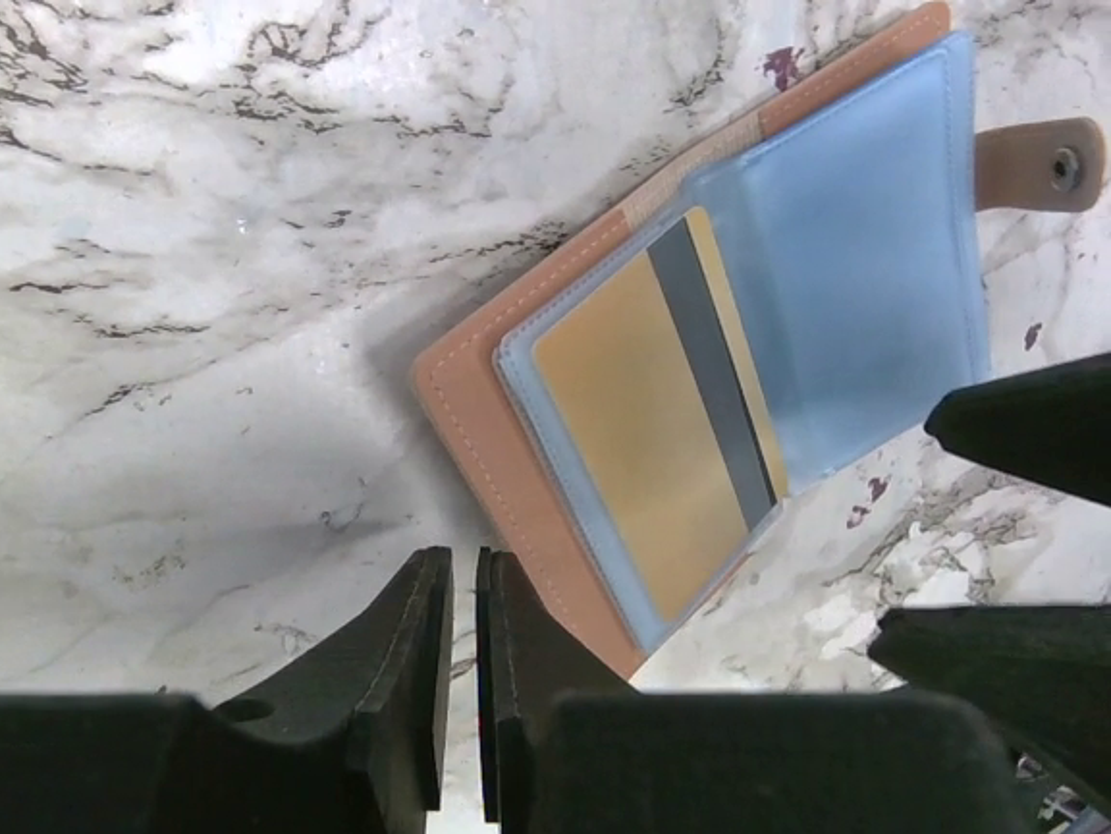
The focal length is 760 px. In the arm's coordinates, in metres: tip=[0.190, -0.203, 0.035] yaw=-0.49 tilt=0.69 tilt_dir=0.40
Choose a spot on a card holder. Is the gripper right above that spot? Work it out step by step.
Card holder: pixel (843, 221)
Where the gripper would land: (419, 523)
Gap right in the image ≈ 0.102 m
Gap up in the image ≈ 0.064 m
Image right, in the arm's axes = (cos(yaw), sin(yaw)) = (cos(-0.49), sin(-0.49)) = (0.882, -0.471)
Image up, in the arm's axes = (-sin(yaw), cos(yaw)) = (0.471, 0.882)
Move = gap right · image right + gap up · image up = 0.102 · (0.882, -0.471) + 0.064 · (0.471, 0.882) = (0.120, 0.008) m
New position = tip + move = (0.190, -0.203) + (0.120, 0.008) = (0.310, -0.195) m
Length of the move = √(0.120² + 0.008²) = 0.120 m
Lined up (within 0.02 m)? 0.120 ≥ 0.02, so no
